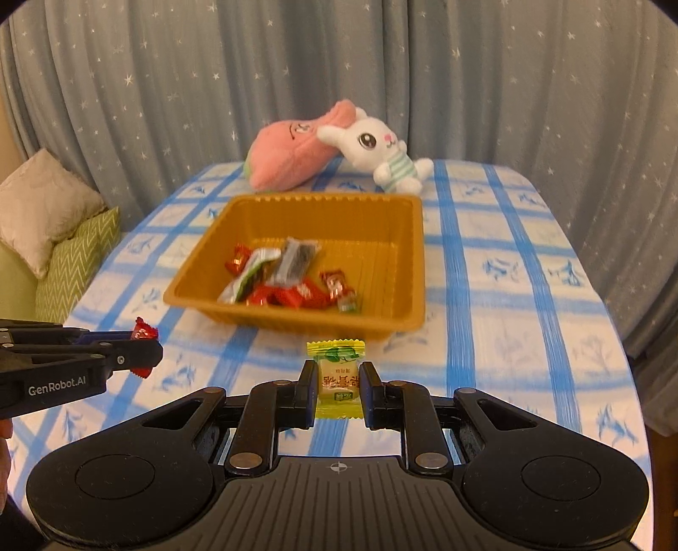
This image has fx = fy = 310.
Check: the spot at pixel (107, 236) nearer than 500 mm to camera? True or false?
False.
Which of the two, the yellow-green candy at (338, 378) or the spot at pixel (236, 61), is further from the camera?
spot at pixel (236, 61)
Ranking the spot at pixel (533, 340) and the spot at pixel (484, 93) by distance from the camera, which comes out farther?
spot at pixel (484, 93)
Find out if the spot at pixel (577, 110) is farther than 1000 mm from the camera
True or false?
False.
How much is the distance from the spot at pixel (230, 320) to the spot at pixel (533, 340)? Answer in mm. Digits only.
338
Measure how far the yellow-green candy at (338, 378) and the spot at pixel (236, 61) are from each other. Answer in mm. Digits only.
802
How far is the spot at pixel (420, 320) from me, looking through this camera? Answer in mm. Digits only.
262
